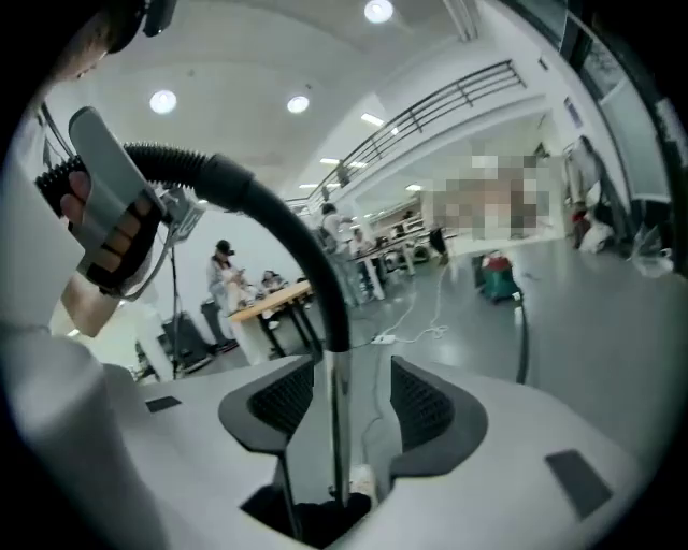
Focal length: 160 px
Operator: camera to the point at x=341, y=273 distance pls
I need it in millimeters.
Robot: 2556
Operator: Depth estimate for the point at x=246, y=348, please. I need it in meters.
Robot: 1.565
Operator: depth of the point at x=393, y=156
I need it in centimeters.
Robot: 322.6
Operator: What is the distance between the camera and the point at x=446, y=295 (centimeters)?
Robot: 178.3
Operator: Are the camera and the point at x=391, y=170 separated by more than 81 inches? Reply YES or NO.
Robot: YES
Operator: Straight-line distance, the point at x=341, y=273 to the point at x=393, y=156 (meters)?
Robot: 3.081
